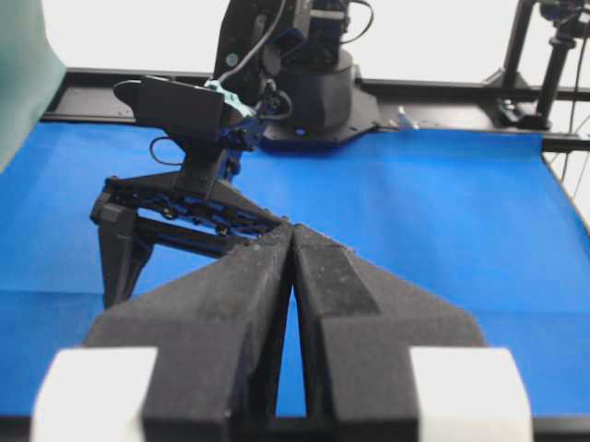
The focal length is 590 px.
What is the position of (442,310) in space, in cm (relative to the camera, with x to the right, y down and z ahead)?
(1.8, 1.1, 6.7)

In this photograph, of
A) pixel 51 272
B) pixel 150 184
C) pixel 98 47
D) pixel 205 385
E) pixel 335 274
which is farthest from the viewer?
pixel 98 47

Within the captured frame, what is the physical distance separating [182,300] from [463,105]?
0.833 m

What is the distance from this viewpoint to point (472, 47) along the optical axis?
986 mm

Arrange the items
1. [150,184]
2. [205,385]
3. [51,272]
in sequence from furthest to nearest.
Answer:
[51,272]
[150,184]
[205,385]

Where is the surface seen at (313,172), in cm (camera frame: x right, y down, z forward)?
(3.5, -5.2, 68.4)

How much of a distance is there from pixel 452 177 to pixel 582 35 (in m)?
0.256

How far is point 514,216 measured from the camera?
0.627 meters

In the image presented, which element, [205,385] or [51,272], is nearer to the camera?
[205,385]

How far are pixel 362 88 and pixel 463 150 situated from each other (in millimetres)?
194

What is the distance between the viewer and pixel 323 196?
0.643 meters

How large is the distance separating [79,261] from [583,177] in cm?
60.5

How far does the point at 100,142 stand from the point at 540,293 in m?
0.522

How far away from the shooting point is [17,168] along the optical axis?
2.173 ft

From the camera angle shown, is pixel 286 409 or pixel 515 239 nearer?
pixel 286 409

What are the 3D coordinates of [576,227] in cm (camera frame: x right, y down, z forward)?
(30.8, 1.1, 61.6)

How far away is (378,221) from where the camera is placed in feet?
2.001

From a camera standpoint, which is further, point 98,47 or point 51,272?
point 98,47

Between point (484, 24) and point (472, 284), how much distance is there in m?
0.609

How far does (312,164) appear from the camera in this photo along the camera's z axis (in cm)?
70.1

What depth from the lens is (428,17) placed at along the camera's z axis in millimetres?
979

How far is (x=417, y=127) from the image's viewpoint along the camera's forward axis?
759mm

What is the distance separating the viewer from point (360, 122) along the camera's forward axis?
0.753m
